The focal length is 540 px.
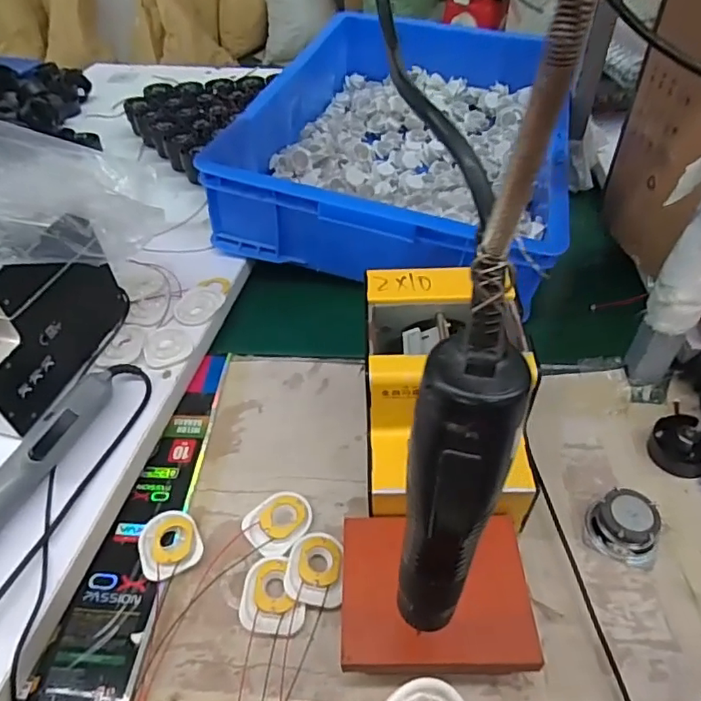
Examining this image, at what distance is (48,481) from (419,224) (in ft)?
1.415

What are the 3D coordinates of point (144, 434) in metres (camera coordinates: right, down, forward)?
(-0.195, 0.080, 0.510)

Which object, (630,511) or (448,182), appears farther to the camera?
(448,182)

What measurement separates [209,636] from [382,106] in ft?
2.649

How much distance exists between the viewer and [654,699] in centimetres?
36.7

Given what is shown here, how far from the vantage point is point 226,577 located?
434 millimetres

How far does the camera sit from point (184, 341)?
585 millimetres

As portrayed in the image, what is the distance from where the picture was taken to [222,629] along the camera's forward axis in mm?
413

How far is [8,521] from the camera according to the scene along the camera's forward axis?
1.452 feet

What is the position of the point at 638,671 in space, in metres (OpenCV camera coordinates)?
(0.200, 0.223, 0.379)

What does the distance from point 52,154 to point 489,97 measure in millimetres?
703

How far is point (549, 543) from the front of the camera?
1.466 feet

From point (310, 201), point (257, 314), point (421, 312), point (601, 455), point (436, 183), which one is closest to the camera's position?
point (421, 312)

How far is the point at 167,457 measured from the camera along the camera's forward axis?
1.717 ft

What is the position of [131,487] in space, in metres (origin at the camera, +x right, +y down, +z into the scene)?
(-0.199, 0.125, 0.492)

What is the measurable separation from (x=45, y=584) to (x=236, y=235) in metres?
0.420

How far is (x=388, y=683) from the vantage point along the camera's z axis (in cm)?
38.5

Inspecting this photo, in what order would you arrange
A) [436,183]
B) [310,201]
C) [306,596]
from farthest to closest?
[436,183]
[310,201]
[306,596]

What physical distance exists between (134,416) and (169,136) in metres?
0.503

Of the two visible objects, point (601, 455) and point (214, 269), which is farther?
point (214, 269)

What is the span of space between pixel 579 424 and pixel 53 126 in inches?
37.22

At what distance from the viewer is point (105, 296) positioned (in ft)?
1.879
